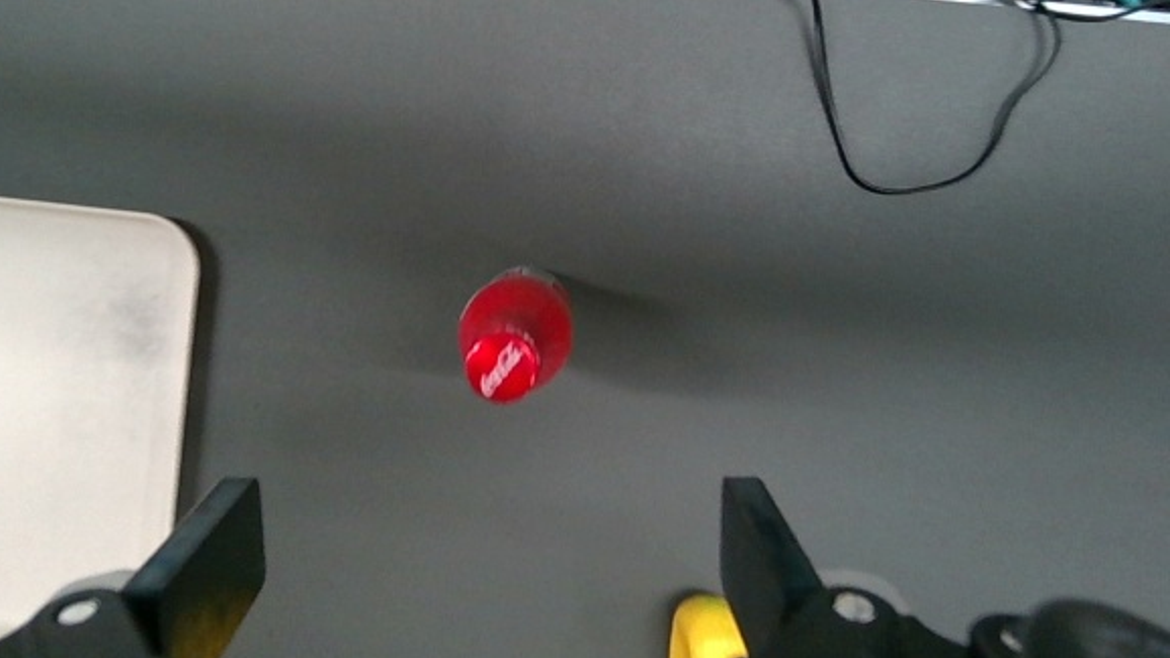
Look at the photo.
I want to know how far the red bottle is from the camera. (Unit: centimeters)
28.5
